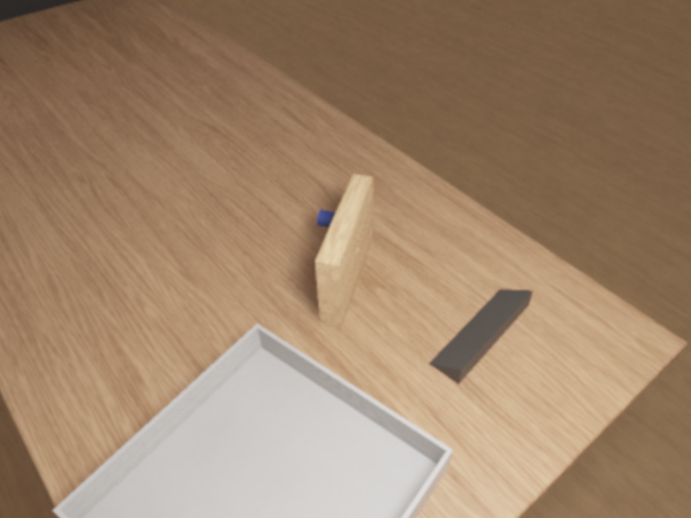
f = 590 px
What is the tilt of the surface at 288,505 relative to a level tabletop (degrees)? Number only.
0
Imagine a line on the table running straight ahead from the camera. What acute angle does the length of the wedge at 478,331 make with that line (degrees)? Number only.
44
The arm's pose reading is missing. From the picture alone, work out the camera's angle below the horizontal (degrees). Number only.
46
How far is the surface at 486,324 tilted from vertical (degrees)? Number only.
56
